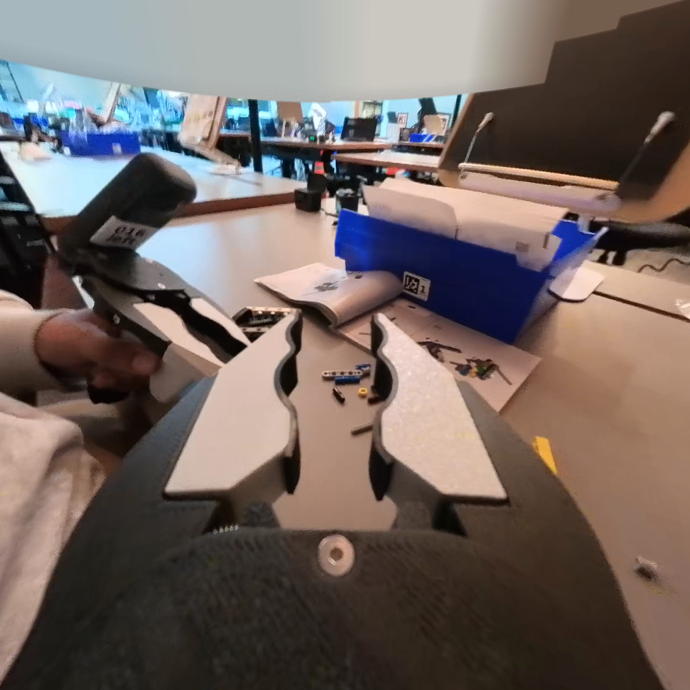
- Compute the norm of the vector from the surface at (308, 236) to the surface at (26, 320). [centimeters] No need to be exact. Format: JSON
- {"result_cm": 52}
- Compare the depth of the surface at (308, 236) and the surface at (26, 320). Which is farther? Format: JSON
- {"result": "surface at (308, 236)"}
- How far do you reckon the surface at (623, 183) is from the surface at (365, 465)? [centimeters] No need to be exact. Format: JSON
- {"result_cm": 43}
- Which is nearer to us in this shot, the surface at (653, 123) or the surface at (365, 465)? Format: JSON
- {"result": "surface at (365, 465)"}
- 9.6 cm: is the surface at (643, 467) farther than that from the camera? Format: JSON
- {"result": true}
